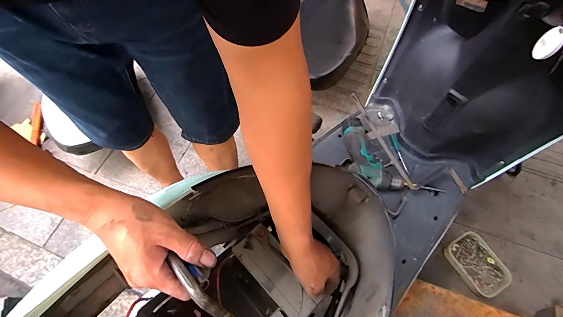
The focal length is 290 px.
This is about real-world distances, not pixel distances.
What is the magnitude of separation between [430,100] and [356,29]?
561mm

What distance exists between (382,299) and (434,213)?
0.378 m

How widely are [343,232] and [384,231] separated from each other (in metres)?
0.104

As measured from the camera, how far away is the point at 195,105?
593 millimetres

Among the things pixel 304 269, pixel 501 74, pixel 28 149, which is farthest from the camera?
pixel 501 74

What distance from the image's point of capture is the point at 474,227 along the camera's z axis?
1.006 m

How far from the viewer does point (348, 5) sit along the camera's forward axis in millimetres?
1148

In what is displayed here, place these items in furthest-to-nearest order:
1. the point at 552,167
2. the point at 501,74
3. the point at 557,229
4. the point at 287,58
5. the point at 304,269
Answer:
1. the point at 552,167
2. the point at 557,229
3. the point at 501,74
4. the point at 304,269
5. the point at 287,58

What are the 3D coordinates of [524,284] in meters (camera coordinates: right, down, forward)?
(0.775, 0.402, 0.929)

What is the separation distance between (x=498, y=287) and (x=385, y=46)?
1063 millimetres

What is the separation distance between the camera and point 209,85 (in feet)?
1.940

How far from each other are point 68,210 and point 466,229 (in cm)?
113.0

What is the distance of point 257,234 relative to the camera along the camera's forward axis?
547 mm

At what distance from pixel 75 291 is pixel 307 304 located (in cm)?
34.1

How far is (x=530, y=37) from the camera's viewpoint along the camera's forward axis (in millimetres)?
472

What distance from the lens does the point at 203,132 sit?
0.681 meters

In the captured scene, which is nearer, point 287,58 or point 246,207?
point 287,58

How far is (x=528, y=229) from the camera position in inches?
39.47

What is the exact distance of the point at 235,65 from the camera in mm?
271

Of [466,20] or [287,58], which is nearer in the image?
[287,58]

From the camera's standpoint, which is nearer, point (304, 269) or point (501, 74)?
point (304, 269)

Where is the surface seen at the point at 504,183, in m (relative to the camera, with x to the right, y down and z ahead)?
(0.827, 0.093, 1.080)

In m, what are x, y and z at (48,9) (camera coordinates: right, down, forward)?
(-0.307, -0.196, 0.384)
